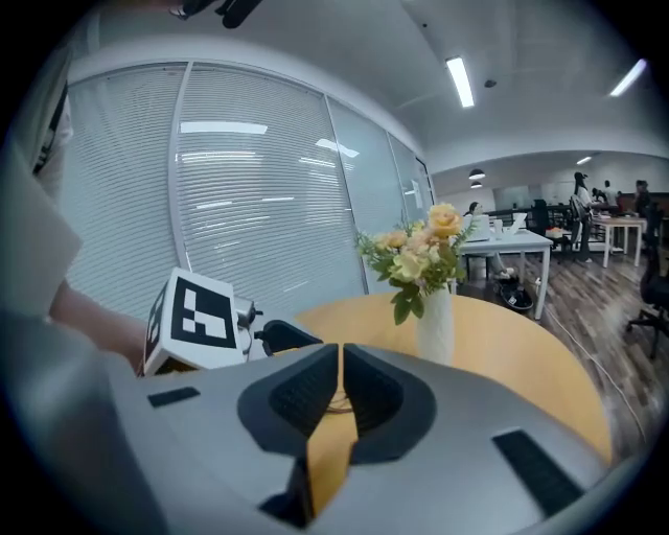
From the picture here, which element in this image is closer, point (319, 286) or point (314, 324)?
point (314, 324)

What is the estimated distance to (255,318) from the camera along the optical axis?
17.6 centimetres

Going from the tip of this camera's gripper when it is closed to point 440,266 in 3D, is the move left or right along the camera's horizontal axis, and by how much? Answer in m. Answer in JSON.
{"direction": "right", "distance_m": 0.137}

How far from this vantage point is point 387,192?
1619mm

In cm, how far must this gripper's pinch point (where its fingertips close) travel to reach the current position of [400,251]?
18.2

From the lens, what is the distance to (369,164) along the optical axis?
4.608ft

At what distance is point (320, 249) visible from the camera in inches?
38.95

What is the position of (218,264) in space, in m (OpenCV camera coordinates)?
(-0.538, -0.003, 0.595)

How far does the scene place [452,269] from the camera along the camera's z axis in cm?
18.6

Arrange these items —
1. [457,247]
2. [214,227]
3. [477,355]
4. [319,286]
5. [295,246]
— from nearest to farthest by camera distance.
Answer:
1. [457,247]
2. [477,355]
3. [214,227]
4. [295,246]
5. [319,286]

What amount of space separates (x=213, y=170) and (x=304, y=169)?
533 mm

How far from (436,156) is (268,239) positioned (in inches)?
171.42

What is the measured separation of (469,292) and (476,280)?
1.607 feet

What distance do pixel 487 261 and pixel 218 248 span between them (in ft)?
10.604

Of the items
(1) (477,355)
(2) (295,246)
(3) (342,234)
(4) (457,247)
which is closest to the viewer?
(4) (457,247)

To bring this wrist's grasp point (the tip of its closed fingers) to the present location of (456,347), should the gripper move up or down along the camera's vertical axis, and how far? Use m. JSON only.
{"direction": "down", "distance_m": 0.153}

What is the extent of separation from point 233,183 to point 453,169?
14.871 feet

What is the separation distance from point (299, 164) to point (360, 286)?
990 mm

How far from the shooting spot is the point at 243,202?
2.180 ft

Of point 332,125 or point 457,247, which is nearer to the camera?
point 457,247

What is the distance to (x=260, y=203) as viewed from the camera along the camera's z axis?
72.6 cm

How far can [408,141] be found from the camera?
2.309 meters

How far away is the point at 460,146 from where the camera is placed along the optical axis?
2585mm

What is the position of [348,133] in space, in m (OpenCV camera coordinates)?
(0.072, -1.222, 1.200)

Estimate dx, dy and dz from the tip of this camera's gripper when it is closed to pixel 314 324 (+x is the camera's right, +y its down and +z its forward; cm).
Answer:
(-10.3, 19.2, 52.0)

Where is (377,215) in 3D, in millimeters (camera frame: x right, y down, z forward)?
(359, -482, 1461)

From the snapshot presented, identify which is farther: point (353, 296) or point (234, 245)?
point (353, 296)
